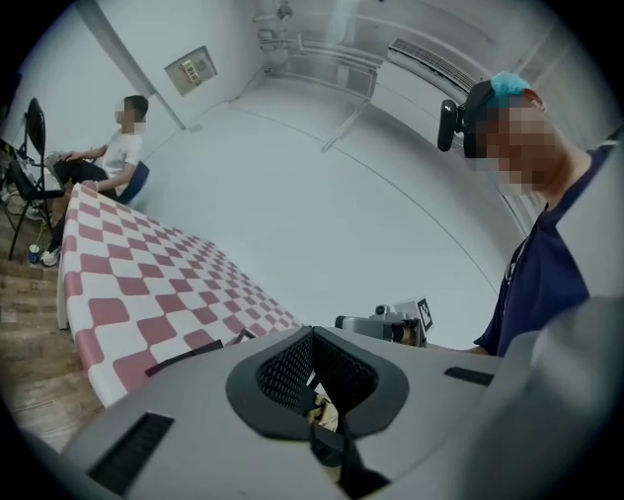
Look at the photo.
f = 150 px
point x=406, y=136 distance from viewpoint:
130.6 cm.
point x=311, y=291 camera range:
103.1 cm.
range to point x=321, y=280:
104.3 cm.
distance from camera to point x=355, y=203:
114.2 cm.
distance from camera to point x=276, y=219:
112.0 cm.
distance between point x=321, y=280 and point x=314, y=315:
25.9 cm.
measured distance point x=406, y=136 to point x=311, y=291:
194.3 cm.
